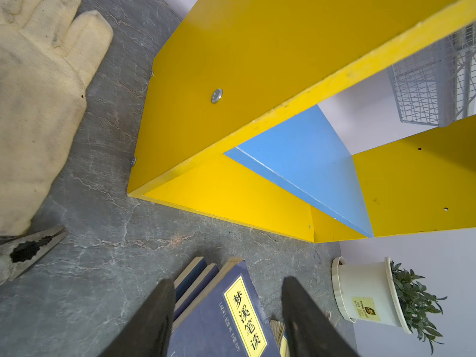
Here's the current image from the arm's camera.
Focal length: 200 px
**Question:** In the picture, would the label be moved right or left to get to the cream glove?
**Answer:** Left

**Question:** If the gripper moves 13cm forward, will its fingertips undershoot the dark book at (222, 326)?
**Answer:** No

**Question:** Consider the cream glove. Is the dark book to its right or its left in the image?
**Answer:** Right

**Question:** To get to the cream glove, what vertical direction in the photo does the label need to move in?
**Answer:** Up

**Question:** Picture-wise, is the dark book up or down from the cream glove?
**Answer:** Down

